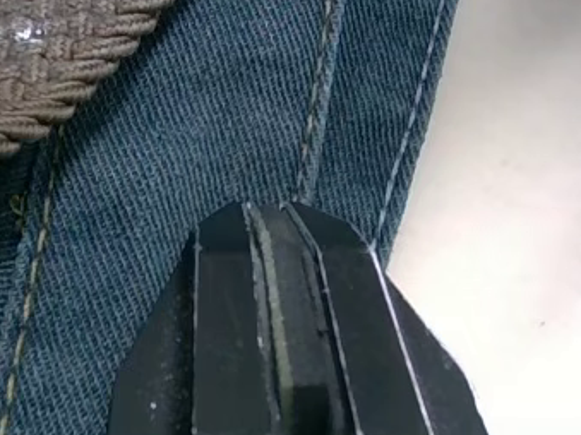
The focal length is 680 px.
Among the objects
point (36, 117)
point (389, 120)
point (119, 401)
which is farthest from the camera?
point (389, 120)

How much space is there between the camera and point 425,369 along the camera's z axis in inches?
2.53

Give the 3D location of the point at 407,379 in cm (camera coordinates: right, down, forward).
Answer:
(1.0, 1.5, 6.3)

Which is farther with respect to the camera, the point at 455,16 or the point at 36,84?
the point at 455,16

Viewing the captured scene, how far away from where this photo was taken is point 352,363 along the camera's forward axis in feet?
0.205

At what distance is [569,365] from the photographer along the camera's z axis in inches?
4.62

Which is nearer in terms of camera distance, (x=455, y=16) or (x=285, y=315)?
(x=285, y=315)

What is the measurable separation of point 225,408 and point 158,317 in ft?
0.050

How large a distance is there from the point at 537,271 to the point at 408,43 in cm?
4.5

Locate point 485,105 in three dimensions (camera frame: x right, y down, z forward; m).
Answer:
(0.035, -0.020, 0.123)

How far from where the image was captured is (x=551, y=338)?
118 mm

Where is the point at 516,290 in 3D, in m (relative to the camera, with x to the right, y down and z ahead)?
(0.038, 0.012, 0.118)

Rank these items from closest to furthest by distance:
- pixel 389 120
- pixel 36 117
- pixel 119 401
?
1. pixel 119 401
2. pixel 36 117
3. pixel 389 120

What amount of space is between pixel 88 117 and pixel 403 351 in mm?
54

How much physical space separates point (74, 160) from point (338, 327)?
4.6 centimetres

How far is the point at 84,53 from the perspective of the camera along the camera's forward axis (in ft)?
0.284

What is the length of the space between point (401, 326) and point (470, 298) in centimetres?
5.1

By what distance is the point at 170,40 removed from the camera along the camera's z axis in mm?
96

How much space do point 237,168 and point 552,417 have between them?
67mm

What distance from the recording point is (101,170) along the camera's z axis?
0.299 feet

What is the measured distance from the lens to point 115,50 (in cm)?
8.9

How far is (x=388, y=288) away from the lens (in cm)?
7.1
